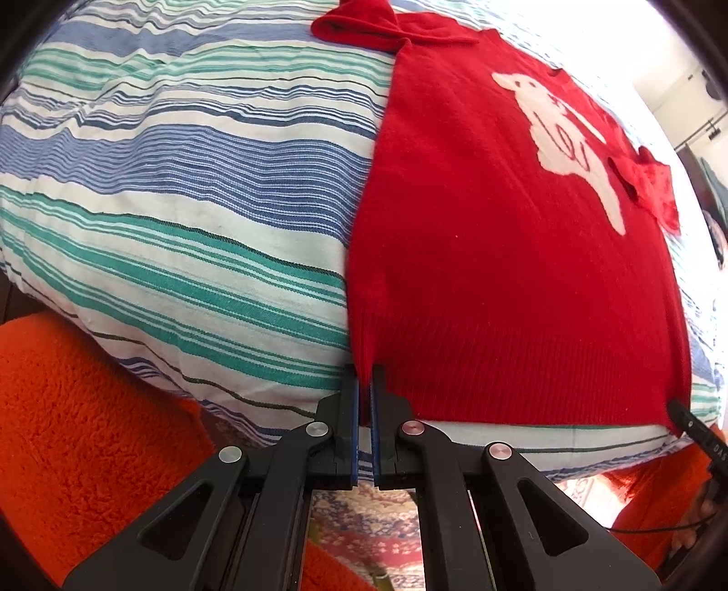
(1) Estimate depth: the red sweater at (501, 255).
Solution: 121 millimeters
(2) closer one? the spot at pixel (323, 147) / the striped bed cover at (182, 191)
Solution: The striped bed cover at (182, 191)
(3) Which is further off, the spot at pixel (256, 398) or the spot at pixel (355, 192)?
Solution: The spot at pixel (355, 192)
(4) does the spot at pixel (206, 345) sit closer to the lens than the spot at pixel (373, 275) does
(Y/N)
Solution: Y
